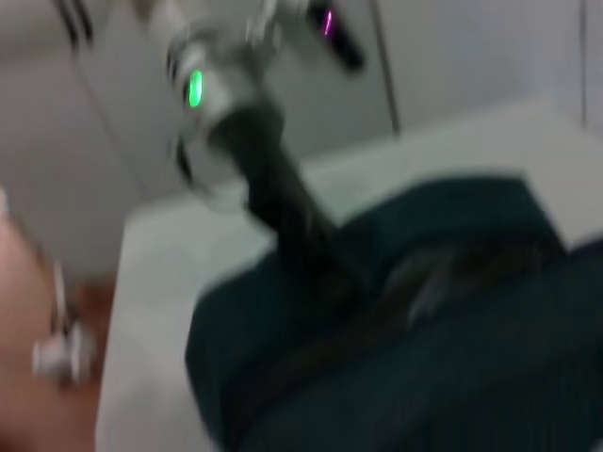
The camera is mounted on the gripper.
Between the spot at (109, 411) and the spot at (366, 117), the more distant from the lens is the spot at (366, 117).
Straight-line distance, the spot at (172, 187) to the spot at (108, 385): 111 centimeters.
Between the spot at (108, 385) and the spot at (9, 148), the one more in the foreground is the spot at (108, 385).
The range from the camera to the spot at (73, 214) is 165 centimeters.
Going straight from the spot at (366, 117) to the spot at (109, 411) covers 114 centimeters.
